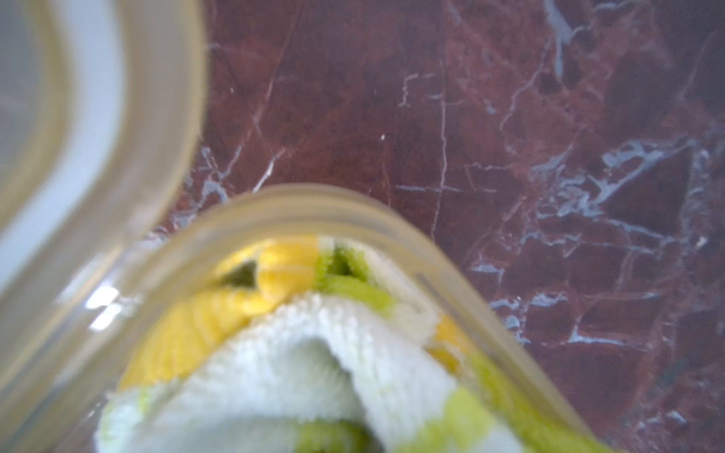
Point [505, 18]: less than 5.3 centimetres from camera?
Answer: no
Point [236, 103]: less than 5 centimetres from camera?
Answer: no
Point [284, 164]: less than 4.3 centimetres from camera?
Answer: no
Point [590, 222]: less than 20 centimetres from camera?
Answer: yes
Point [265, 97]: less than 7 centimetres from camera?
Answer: no
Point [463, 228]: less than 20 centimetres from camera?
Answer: yes
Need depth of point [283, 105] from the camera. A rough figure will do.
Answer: 9 centimetres
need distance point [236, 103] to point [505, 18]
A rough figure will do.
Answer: 11 centimetres
